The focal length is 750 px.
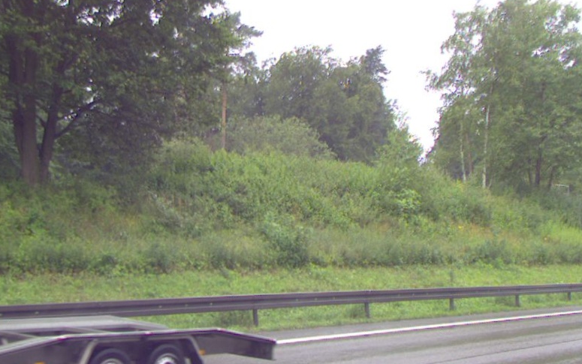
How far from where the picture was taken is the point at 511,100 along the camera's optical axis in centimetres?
4328

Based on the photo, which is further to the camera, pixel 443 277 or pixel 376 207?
pixel 376 207

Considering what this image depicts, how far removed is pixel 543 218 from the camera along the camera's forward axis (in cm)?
3916

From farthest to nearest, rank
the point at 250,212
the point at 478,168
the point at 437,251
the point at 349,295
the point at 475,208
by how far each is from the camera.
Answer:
the point at 478,168 > the point at 475,208 > the point at 437,251 > the point at 250,212 > the point at 349,295

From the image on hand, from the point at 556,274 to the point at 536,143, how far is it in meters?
14.9

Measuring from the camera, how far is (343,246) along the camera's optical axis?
23.5m

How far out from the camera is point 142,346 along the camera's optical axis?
292 inches

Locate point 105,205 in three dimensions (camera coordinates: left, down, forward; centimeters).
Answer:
(536, 62, 2112)

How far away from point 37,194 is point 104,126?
3.42 meters

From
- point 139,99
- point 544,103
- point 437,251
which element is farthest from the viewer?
point 544,103

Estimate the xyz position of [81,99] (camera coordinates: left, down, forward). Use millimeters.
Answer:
(7917, -3051, 27700)

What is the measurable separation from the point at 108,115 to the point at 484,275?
13863 millimetres

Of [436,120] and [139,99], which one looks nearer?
[139,99]

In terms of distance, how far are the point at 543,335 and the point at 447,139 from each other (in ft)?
90.1

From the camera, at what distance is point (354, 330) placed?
50.4 ft

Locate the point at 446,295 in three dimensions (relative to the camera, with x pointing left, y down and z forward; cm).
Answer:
(-415, 300, 2108)

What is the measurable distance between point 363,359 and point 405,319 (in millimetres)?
7740

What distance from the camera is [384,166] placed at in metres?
32.4

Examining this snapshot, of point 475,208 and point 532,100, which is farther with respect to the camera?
point 532,100

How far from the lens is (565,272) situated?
32036mm

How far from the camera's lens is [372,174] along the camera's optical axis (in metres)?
31.9

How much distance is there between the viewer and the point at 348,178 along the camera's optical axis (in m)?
30.1

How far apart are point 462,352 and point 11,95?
1373 centimetres
